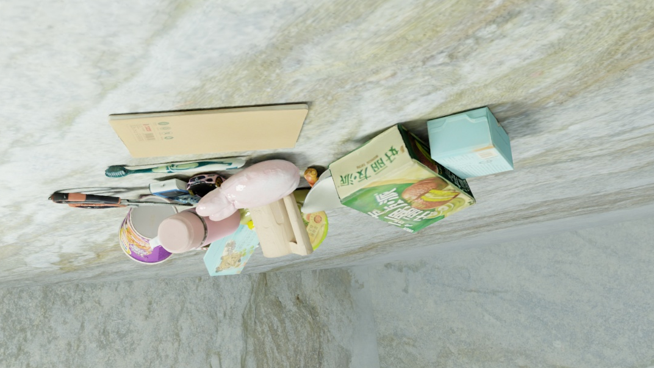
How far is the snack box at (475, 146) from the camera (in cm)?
74.1
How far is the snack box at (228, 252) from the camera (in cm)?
115.5
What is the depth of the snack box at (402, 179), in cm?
79.7
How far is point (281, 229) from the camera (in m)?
0.885
